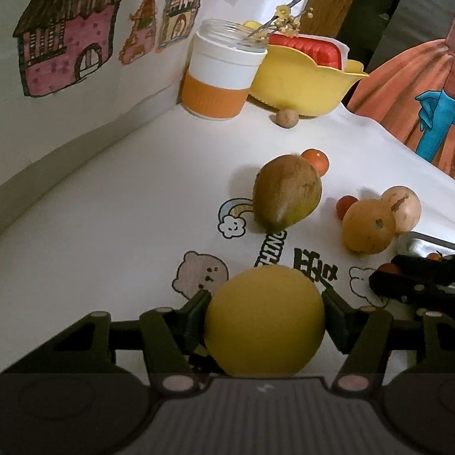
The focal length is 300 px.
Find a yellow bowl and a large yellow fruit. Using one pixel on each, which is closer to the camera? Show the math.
Yellow bowl: at (288, 80), depth ≈ 34.8 cm
Large yellow fruit: at (263, 320), depth ≈ 11.8 cm
Depths: 11.8 < 34.8
Closer: large yellow fruit
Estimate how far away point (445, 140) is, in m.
0.732
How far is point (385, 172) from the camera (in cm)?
39.9
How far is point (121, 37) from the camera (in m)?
0.163
